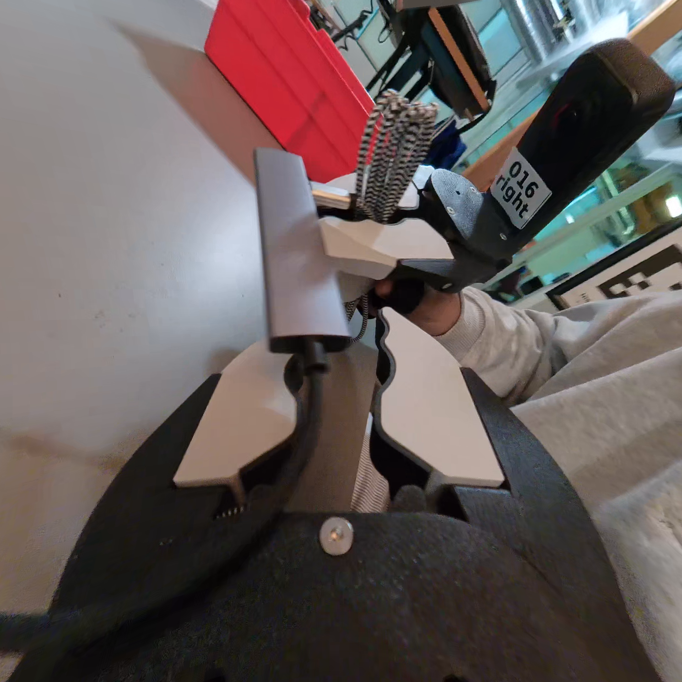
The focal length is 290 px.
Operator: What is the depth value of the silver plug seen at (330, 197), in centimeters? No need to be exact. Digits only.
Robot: 13
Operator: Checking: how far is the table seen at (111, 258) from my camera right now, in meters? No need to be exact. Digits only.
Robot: 0.14
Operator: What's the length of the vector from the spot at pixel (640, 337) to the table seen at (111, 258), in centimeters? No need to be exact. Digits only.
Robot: 41
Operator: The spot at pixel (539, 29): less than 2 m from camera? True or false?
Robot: False.
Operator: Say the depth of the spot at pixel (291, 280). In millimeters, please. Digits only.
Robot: 82
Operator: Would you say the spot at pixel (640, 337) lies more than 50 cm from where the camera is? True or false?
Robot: False.
